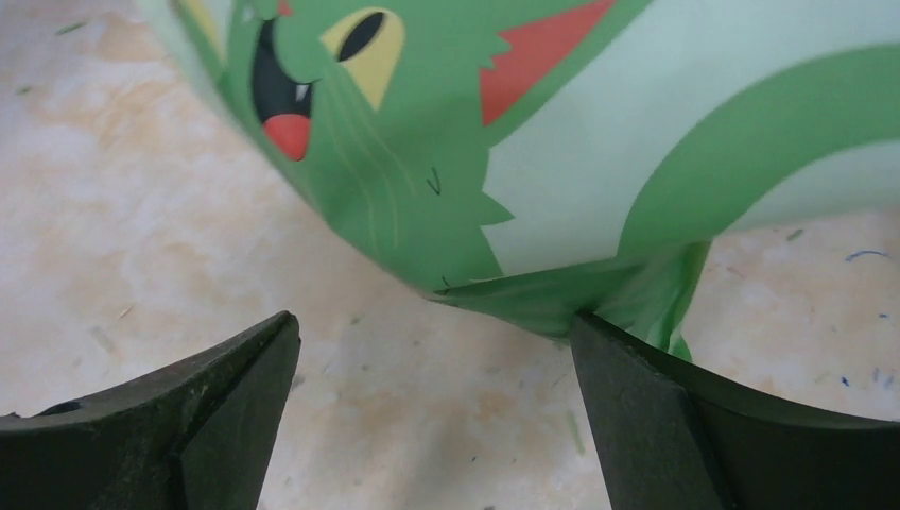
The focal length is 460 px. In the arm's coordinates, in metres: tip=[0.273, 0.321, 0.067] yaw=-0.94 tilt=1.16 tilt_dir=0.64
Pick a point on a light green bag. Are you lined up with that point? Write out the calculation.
Light green bag: at (526, 142)
Going straight down, the gripper lands at: (438, 321)
Offset right in the image ≈ 0.017 m
Offset up in the image ≈ 0.016 m
Image right, in the arm's axes = (cos(yaw), sin(yaw)) = (cos(-0.94), sin(-0.94)) = (0.590, -0.808)
Image up, in the arm's axes = (-sin(yaw), cos(yaw)) = (0.808, 0.590)
Move = offset right · image right + offset up · image up = 0.017 · (0.590, -0.808) + 0.016 · (0.808, 0.590) = (0.023, -0.004) m
New position = tip + move = (0.273, 0.321) + (0.023, -0.004) = (0.296, 0.317) m
Distance to move = √(0.023² + (-0.004)²) = 0.023 m
Lined up (within 0.02 m)? 0.023 ≥ 0.02, so no
